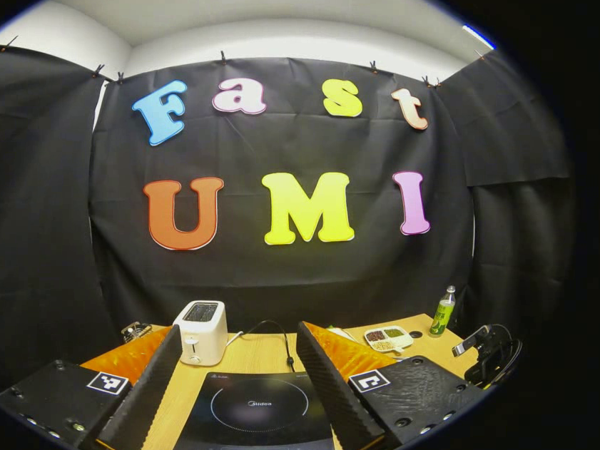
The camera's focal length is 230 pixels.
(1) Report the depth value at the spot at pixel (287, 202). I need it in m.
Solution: 0.817 metres.
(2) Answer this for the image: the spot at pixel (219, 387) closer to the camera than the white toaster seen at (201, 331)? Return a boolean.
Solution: True
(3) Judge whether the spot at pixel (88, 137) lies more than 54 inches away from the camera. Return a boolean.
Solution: False
